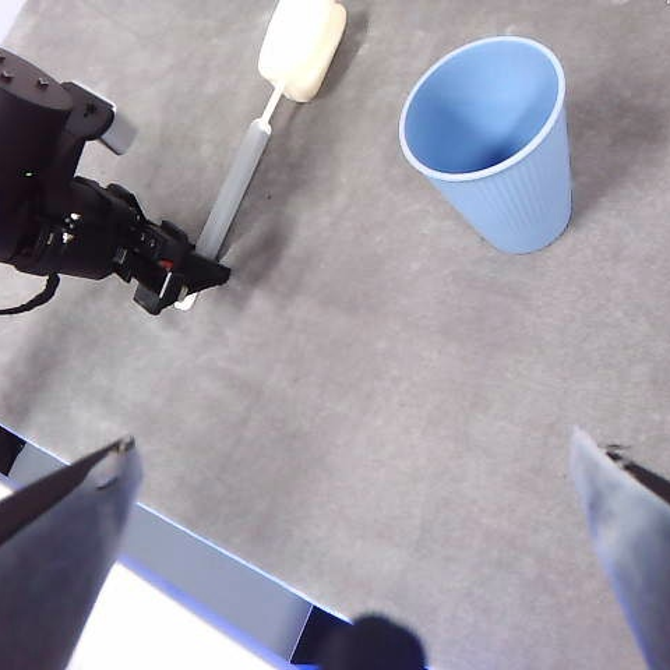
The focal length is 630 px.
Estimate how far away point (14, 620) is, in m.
0.089
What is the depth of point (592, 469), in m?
0.126
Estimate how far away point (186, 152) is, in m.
0.571
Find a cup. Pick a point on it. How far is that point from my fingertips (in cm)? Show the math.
Where the fingertips would meet: pixel (362, 454), depth: about 13.4 cm
Cup: pixel (483, 117), depth: about 36.5 cm
Ahead = object depth - fingertip depth = 36.5 - 13.4 = 23.1 cm
Right of the fingertips: about 7.0 cm
Down from the fingertips: about -15.1 cm
Total distance = sqrt(ahead^2 + right^2 + down^2) = sqrt(23.1^2 + 7.0^2 + (-15.1)^2) = 28.5 cm
